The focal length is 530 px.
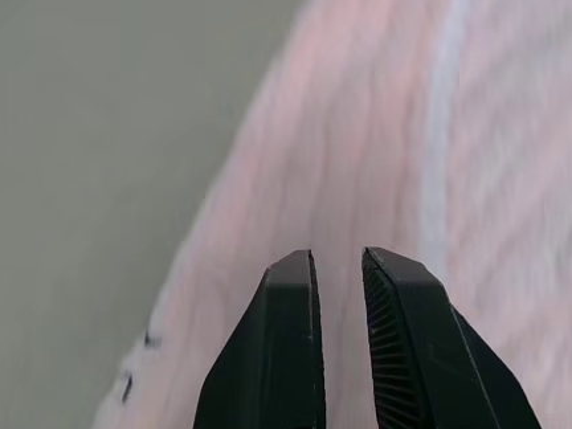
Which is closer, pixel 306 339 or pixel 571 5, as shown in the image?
pixel 306 339

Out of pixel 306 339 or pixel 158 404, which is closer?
pixel 306 339

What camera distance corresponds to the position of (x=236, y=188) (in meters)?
0.173

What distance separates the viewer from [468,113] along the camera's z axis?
15.2cm

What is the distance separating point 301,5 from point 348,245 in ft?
0.365

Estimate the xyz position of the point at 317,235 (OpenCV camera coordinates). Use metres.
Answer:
(0.009, 0.006, 0.153)

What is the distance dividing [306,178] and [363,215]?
2.3cm

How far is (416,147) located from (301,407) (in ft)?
0.349

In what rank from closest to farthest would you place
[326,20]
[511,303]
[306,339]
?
[306,339] < [511,303] < [326,20]

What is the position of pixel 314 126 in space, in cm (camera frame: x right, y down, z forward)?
(0.9, -2.8, 16.8)

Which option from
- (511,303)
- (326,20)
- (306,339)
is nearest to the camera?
(306,339)

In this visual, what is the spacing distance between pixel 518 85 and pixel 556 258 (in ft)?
0.171

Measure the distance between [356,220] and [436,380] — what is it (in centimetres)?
8.8

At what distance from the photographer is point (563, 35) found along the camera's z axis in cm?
15.2

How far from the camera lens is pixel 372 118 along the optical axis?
160 millimetres

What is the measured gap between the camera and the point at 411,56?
16.5 centimetres

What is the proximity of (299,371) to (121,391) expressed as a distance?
0.405 ft

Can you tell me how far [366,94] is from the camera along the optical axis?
16.5 centimetres

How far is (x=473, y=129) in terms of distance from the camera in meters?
0.150

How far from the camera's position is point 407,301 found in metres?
0.075

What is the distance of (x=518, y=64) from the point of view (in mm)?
154

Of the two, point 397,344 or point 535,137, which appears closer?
point 397,344

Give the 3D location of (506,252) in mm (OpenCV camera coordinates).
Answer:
(59, 10, 139)
